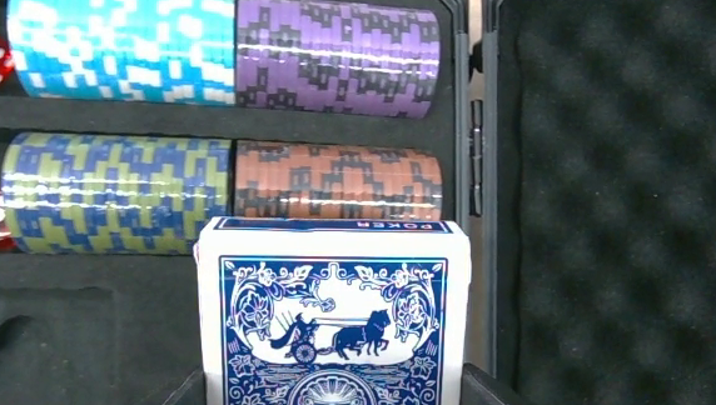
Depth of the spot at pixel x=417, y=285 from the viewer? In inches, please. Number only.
5.1
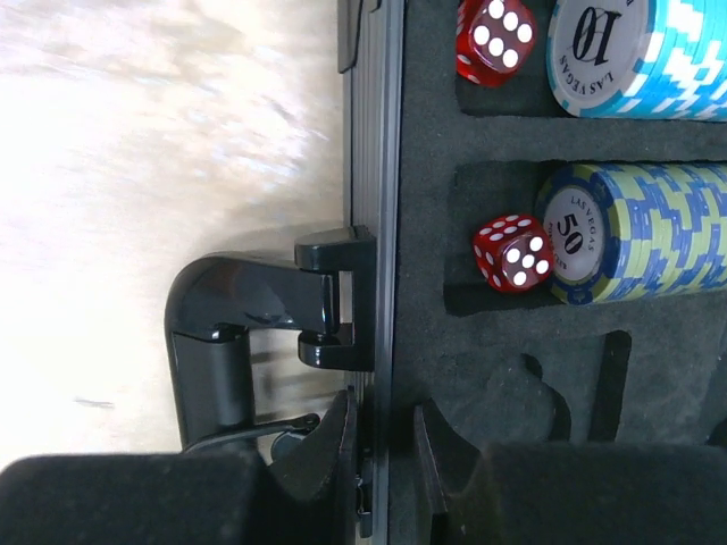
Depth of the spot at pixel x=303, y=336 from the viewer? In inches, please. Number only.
5.5
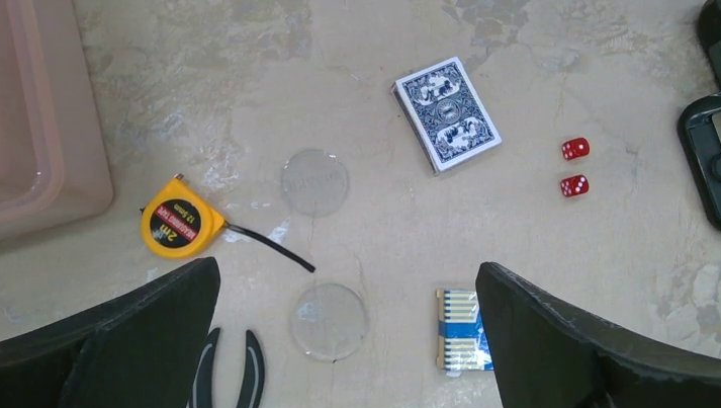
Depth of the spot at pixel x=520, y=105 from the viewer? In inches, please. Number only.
16.3
